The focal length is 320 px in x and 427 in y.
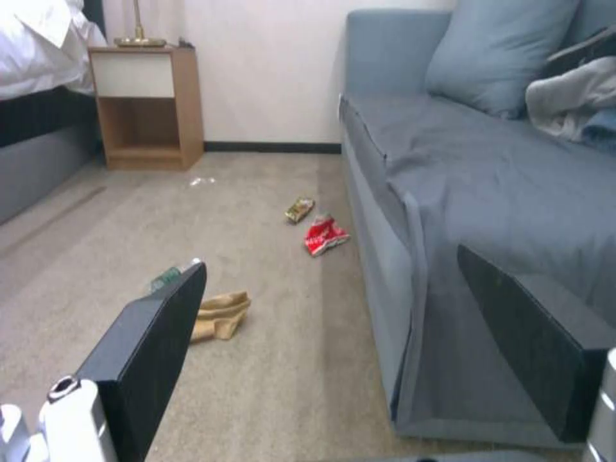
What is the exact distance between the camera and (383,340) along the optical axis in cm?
50.4

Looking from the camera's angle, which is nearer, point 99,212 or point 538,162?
point 538,162

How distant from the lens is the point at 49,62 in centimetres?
121.3

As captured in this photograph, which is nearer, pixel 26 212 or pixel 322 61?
pixel 26 212

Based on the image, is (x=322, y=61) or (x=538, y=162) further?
(x=322, y=61)

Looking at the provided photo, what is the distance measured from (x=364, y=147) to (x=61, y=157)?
1.407 meters

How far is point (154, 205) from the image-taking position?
1.253 m

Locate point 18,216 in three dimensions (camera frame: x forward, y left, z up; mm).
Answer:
(1141, 1058, 26)

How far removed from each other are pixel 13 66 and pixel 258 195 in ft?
2.974

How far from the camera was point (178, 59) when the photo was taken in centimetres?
148.6

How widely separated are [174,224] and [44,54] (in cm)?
71.9

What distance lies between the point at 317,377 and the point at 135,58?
1.386 m

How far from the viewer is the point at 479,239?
14.07 inches

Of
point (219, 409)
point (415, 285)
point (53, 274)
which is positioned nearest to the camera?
point (415, 285)

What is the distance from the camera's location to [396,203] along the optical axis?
463 millimetres

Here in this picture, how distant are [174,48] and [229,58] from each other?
34.9cm

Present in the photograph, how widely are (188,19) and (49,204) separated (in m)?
0.962

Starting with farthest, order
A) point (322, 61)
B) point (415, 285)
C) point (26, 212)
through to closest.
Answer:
point (322, 61) > point (26, 212) > point (415, 285)

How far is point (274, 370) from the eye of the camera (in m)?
0.616

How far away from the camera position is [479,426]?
0.411 metres

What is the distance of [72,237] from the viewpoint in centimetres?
103.4

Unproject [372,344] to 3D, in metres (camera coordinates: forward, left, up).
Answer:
(0.673, -0.137, -0.189)

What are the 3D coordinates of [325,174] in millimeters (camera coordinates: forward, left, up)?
(1585, -84, 196)
